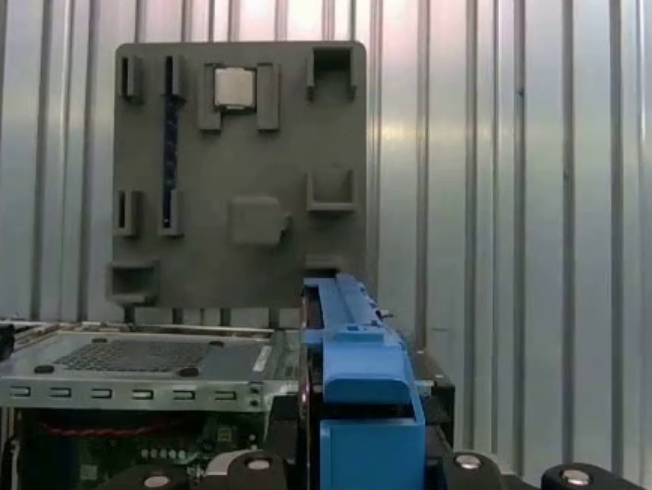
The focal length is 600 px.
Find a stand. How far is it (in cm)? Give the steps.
Location: (241, 172)
Opposite edges: (239, 42), (239, 308)
Span in pixels = 308 - 42 = 266 px
Physical span: about 21.8 cm
Depth = focal length * physical span / span in pixels = 600 * 21.8 / 266 = 49.2 cm
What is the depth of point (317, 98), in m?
0.488
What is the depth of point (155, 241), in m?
0.484
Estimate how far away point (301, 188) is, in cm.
48.4
